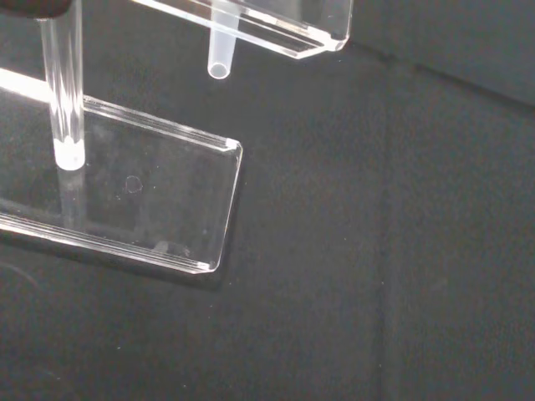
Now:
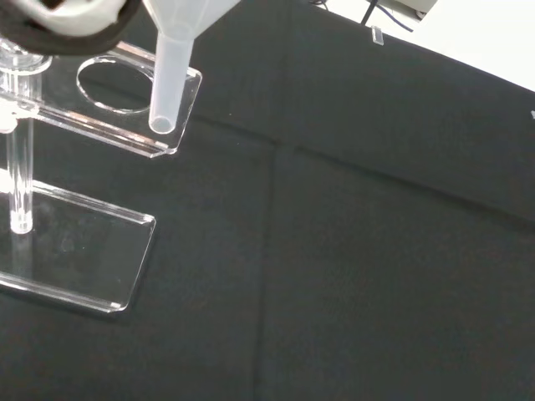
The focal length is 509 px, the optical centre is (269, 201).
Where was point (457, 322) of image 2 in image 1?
out of view
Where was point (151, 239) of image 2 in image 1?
[239, 172]
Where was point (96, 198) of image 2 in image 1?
[164, 118]
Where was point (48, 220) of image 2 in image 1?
[104, 150]
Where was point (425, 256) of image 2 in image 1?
out of view
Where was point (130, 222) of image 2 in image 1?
[210, 150]
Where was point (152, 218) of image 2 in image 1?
[237, 144]
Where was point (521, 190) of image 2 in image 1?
out of view
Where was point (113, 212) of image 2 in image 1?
[186, 137]
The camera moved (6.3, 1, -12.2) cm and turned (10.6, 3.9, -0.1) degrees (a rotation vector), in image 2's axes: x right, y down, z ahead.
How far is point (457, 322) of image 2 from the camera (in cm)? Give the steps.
Match in image 1: out of view, so can't triangulate
Depth by eye: about 53.9 cm
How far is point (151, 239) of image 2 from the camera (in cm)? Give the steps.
Match in image 1: (239, 172)
Lens distortion: small
With the camera's turn undone = (239, 172) rotated by (-10.6, -3.9, 0.1) degrees = (204, 267)
Disparity in x = 204 - 151 = 53 px
Pixels from centre = 204 - 269 = -65 px
Depth = (focal length * move right - pixels from centre * move ahead) / disparity = (509 * 6.3 - (-65) * (-12.2)) / 53 = (3206.7 - 793) / 53 = 2413.7 / 53 = 45.5 cm
